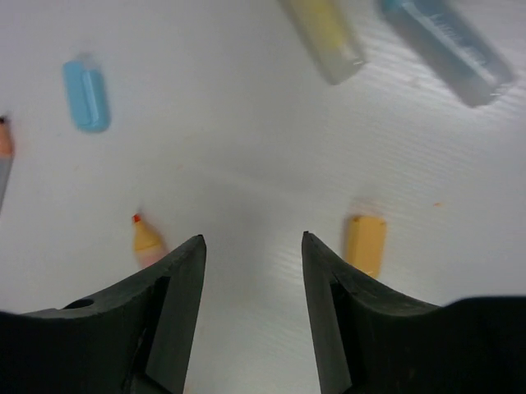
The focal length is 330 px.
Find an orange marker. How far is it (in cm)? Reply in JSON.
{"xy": [149, 245], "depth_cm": 23.7}
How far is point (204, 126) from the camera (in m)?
0.221
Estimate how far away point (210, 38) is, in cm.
20.8
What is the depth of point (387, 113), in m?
0.200
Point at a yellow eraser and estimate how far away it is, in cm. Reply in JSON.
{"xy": [367, 230], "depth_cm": 20.6}
